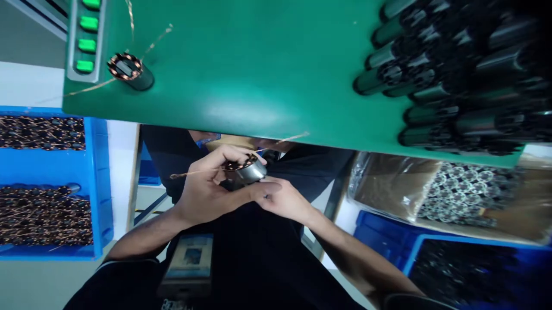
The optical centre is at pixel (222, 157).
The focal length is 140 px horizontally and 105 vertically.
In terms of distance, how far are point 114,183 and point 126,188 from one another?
2.00 inches

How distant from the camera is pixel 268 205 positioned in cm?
27.1

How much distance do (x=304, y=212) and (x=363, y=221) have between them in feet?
1.539

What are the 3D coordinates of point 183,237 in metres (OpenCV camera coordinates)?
(-0.077, 0.210, 0.271)

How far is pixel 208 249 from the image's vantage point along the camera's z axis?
241 mm

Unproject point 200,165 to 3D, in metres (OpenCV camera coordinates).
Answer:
(-0.024, 0.012, 0.153)

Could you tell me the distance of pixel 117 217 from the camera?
19.08 inches

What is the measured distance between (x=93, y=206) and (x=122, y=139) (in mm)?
276

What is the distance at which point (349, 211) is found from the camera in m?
0.509

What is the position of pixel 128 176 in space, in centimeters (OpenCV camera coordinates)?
(-31.5, 8.7, 46.4)

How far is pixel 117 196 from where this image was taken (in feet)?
1.571

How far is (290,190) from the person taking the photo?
0.277m

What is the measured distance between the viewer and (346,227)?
20.24 inches

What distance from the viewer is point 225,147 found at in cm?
15.3

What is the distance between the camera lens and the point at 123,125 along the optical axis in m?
0.442
